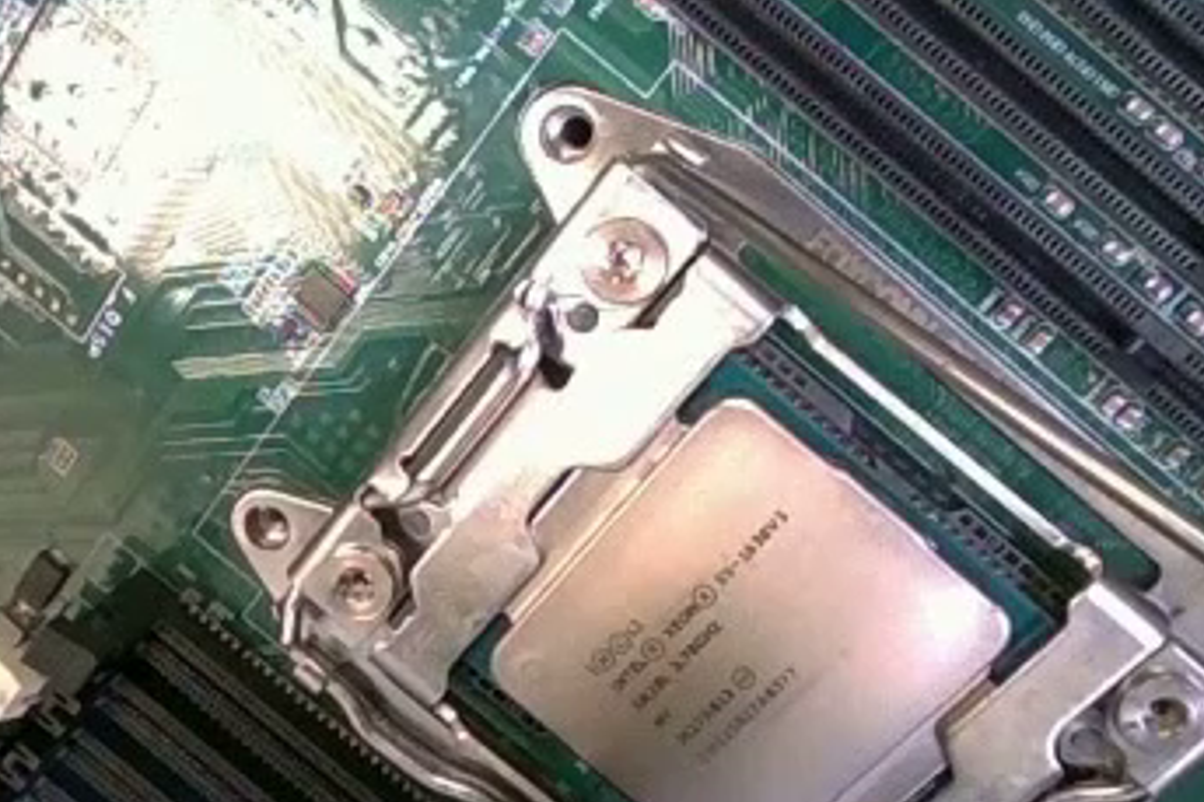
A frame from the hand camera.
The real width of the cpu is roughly 3.9 centimeters.
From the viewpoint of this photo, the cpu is 14.1 centimeters away.
